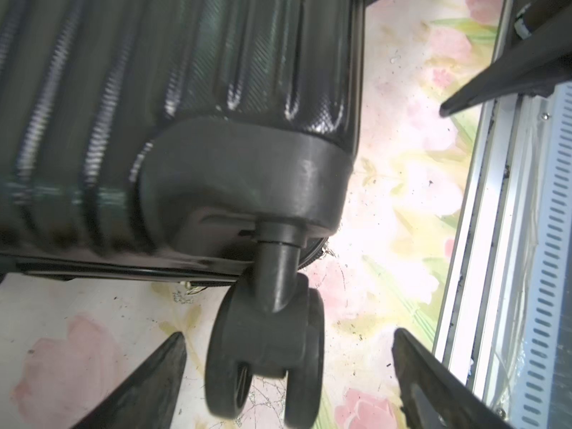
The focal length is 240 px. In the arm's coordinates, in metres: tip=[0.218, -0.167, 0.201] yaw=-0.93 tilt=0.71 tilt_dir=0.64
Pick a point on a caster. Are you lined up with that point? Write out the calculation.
Caster: pixel (228, 374)
Spot straight below the gripper: (291, 346)
Gap right in the picture ≈ -0.019 m
Gap up in the picture ≈ -0.002 m
Picture right, in the arm's axes = (cos(yaw), sin(yaw)) = (cos(-0.93), sin(-0.93)) = (0.598, -0.802)
Picture up, in the arm's axes = (-sin(yaw), cos(yaw)) = (0.802, 0.598)
Move = gap right · picture right + gap up · picture up = -0.019 · (0.598, -0.802) + (-0.002) · (0.802, 0.598) = (-0.013, 0.014) m
New position = tip + move = (0.218, -0.167) + (-0.013, 0.014) = (0.205, -0.153) m
Distance to move = √((-0.013)² + 0.014²) = 0.019 m
Lined up (within 0.02 m)? 0.019 < 0.02, so yes
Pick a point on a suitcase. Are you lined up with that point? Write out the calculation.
Suitcase: pixel (155, 127)
Spot straight below the gripper: (291, 346)
Gap right in the picture ≈ -0.044 m
Gap up in the picture ≈ 0.070 m
Picture right, in the arm's axes = (cos(yaw), sin(yaw)) = (cos(-0.93), sin(-0.93)) = (0.598, -0.802)
Picture up, in the arm's axes = (-sin(yaw), cos(yaw)) = (0.802, 0.598)
Move = gap right · picture right + gap up · picture up = -0.044 · (0.598, -0.802) + 0.070 · (0.802, 0.598) = (0.030, 0.077) m
New position = tip + move = (0.218, -0.167) + (0.030, 0.077) = (0.248, -0.090) m
Distance to move = √(0.030² + 0.077²) = 0.083 m
Lined up (within 0.02 m)? 0.083 ≥ 0.02, so no
